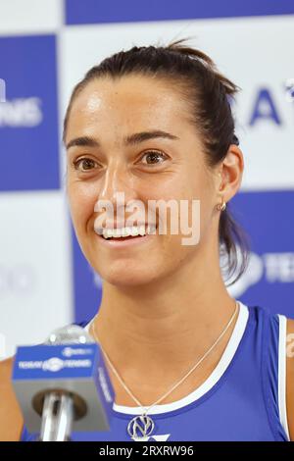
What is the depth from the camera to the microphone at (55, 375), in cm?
195.3
